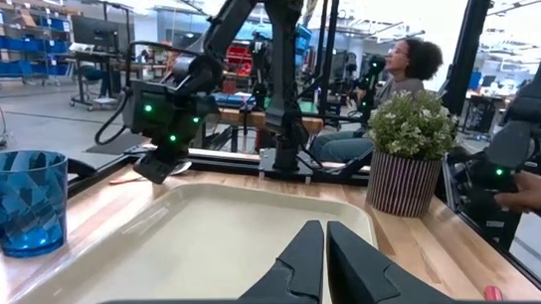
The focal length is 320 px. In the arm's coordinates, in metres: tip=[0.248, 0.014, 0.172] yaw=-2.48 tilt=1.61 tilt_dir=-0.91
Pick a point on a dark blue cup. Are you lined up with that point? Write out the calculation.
Dark blue cup: pixel (25, 182)
Spot straight below the gripper: below the picture
Error right in the picture ≈ -0.311 m
Error up in the picture ≈ 0.238 m
Picture right, in the arm's axes = (cos(yaw), sin(yaw)) = (cos(-2.48), sin(-2.48)) = (-0.789, -0.614)
Picture up, in the arm's axes = (-sin(yaw), cos(yaw)) = (0.614, -0.789)
Move = error right × picture right + error up × picture up = -0.311 × (-0.789, -0.614) + 0.238 × (0.614, -0.789) = (0.392, 0.003) m
New position = tip + move = (0.248, 0.014) + (0.392, 0.003) = (0.640, 0.017) m
Distance to move = √(0.392² + 0.003²) = 0.392 m
Lined up (within 0.02 m)? 0.392 ≥ 0.02, so no
